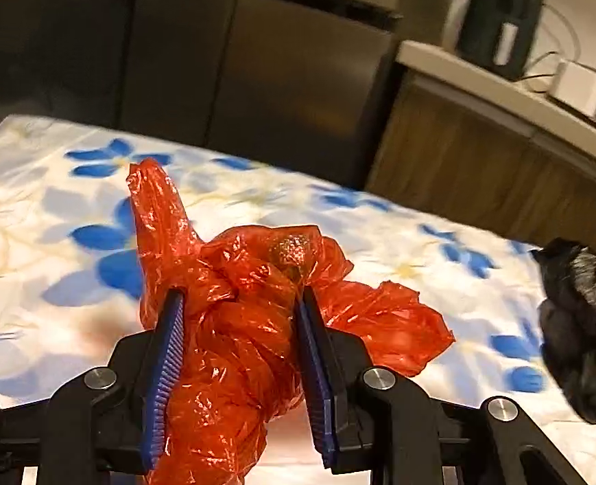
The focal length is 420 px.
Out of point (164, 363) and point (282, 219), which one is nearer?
point (164, 363)

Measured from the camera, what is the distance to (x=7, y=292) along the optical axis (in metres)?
0.20

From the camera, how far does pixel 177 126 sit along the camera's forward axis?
1043 millimetres

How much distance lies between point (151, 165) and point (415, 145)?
0.85 meters

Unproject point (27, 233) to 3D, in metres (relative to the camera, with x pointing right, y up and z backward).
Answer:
(-0.182, 0.002, -0.241)

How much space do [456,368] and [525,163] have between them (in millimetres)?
710

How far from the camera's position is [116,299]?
0.747ft

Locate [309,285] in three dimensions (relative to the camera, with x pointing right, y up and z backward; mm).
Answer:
(4, -13, -127)

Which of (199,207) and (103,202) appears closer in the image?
(103,202)

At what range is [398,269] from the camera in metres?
0.35

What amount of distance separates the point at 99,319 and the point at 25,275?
5.7 cm

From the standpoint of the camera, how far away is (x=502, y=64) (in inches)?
37.76

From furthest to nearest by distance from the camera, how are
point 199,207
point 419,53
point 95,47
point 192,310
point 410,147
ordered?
point 95,47, point 410,147, point 419,53, point 199,207, point 192,310

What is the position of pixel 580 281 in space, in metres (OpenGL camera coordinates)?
(0.114, -0.018, -0.139)

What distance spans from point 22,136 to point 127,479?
376 mm

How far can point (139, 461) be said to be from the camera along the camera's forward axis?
0.06 m

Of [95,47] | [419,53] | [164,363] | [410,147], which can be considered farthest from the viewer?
[95,47]

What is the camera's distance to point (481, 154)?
851mm

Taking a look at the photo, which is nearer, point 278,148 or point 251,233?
point 251,233

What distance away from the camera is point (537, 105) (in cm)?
74.0

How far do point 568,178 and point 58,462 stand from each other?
975 millimetres

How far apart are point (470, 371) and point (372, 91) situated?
25.75 inches

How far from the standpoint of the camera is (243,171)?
0.42 m
